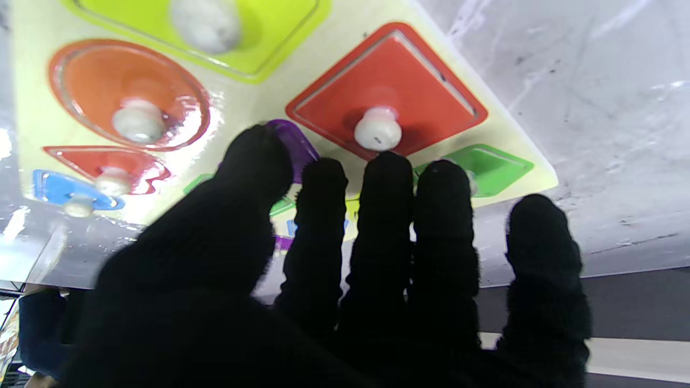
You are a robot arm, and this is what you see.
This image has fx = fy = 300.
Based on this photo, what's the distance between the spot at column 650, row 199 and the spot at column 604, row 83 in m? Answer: 0.125 m
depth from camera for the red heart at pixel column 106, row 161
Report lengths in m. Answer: 0.130 m
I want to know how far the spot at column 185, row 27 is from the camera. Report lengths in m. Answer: 0.062 m
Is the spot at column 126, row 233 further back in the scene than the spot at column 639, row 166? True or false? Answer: True
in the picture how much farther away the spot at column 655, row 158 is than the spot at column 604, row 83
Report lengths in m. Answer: 0.037 m
